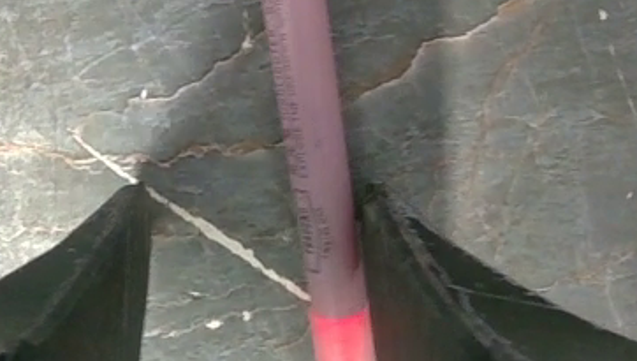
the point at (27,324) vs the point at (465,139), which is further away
As for the point at (27,324) and the point at (465,139), the farther away is the point at (465,139).
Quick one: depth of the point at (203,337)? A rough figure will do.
From the viewpoint of this photo, the point at (203,337) is 165 mm away.
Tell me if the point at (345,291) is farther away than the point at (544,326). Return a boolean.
True
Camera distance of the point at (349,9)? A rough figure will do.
In camera coordinates, the point at (349,9) has a depth of 142 mm.
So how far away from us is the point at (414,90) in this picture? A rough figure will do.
From the viewpoint of this photo, the point at (414,90) is 148 mm away.
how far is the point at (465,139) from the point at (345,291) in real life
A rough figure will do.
Taking depth into account, the point at (345,291) and the point at (465,139) are 38 mm apart.
